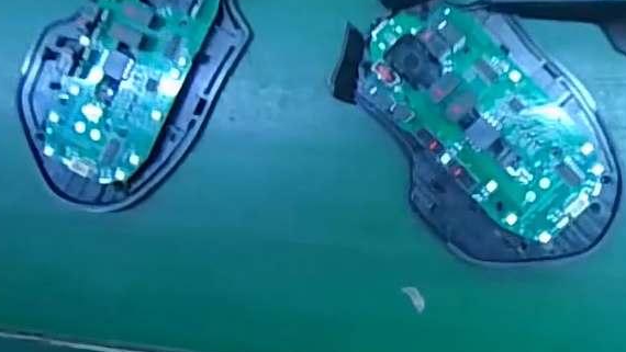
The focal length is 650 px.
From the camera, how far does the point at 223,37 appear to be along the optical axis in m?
0.26

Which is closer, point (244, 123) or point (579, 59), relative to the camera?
point (579, 59)

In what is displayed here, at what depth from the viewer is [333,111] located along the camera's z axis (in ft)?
0.82

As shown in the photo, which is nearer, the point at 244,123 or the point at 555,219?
the point at 555,219

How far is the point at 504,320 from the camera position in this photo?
24.5 centimetres

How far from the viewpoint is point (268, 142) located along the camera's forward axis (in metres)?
0.26

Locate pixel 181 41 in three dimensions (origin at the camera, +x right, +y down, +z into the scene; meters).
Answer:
(-0.049, -0.053, 0.254)

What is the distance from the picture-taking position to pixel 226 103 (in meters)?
0.26

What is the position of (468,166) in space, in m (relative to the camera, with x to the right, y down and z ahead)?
(0.057, -0.004, 0.230)

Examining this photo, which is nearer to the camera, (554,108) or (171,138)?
(554,108)

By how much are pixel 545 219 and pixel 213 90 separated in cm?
13.6

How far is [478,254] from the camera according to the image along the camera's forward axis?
0.24 metres

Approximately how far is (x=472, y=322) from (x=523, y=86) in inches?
3.64

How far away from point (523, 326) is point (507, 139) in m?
0.07

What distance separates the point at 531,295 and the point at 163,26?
0.575ft

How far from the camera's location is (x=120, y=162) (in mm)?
260

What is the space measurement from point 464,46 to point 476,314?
0.10m

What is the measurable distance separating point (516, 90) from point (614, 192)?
5.2cm

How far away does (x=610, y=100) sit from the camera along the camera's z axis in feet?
0.74

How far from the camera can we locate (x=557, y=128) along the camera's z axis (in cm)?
22.4

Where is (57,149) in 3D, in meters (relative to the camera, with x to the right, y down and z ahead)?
(-0.097, -0.011, 0.266)
